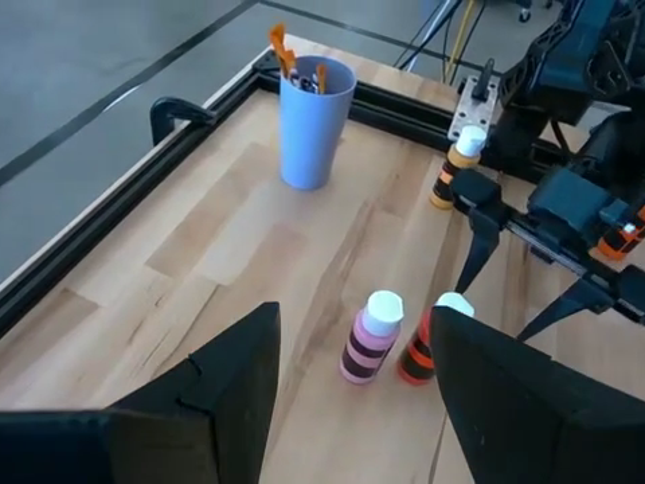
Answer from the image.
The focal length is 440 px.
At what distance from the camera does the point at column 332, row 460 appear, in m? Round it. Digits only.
0.33
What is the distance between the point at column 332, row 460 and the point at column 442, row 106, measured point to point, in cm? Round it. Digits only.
53
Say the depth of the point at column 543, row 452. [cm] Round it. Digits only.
6
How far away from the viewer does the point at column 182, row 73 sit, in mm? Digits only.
2151
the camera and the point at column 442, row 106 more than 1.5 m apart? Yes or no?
No.
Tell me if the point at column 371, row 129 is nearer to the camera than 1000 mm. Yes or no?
Yes.
